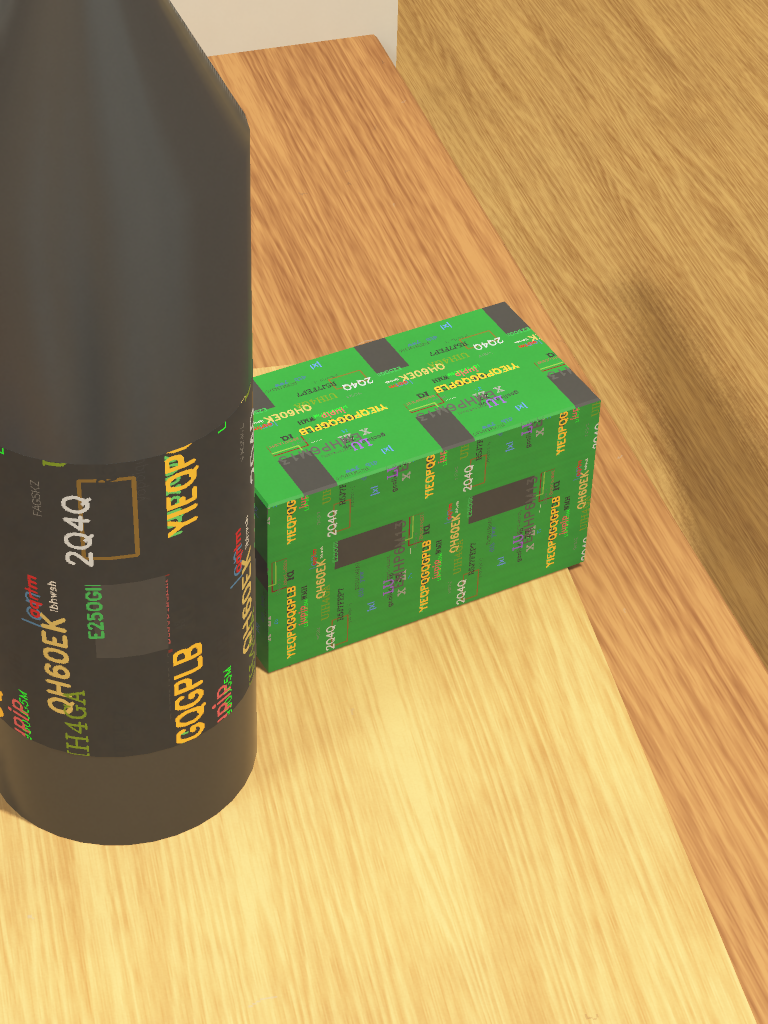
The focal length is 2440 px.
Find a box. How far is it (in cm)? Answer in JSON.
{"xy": [414, 479], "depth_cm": 80.8}
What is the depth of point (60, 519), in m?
0.68
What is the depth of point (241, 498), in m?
0.71
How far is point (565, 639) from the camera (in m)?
0.85
